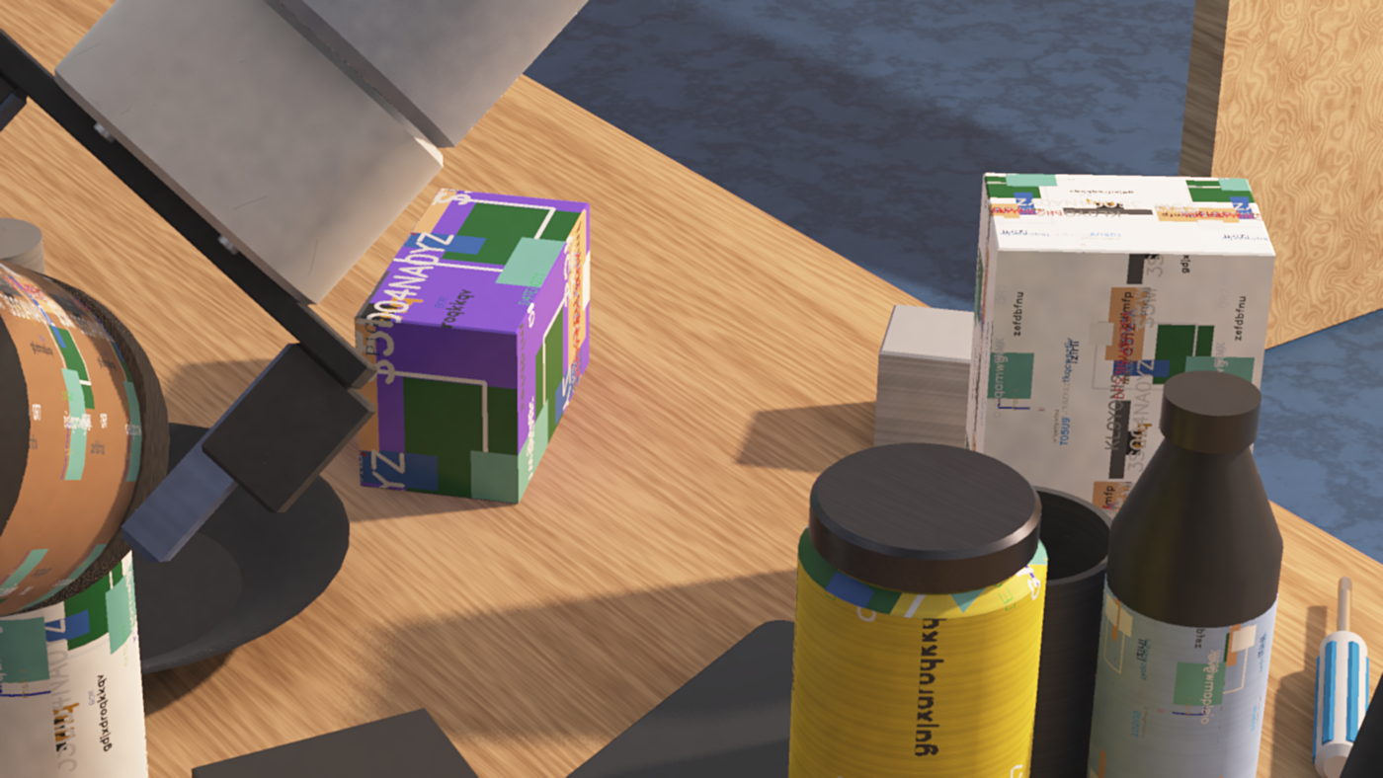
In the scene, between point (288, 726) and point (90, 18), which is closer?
point (288, 726)

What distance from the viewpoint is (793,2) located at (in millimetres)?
3623

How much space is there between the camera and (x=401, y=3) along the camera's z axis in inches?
24.20

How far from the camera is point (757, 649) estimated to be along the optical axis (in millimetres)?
1116

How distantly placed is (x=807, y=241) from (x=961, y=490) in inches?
20.72

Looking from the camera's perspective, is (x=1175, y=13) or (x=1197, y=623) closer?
(x=1197, y=623)

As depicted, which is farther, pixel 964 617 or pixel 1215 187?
pixel 1215 187

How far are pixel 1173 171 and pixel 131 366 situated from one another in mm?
2637

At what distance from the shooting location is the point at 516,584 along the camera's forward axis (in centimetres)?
116.8

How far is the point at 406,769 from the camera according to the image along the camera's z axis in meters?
1.02

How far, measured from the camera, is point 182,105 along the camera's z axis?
24.60 inches

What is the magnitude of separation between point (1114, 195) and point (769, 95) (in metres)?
2.27

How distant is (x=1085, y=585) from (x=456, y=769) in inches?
8.46

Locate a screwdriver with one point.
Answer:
(1340,689)

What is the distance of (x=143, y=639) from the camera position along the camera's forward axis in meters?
1.12

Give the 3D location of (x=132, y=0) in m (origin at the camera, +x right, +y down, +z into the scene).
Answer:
(-0.114, -0.079, 0.632)

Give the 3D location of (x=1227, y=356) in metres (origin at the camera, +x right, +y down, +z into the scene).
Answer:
(0.188, -0.011, 1.088)

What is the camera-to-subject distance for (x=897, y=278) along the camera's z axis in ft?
9.73

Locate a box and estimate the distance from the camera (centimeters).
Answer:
(475,345), 119.2 centimeters
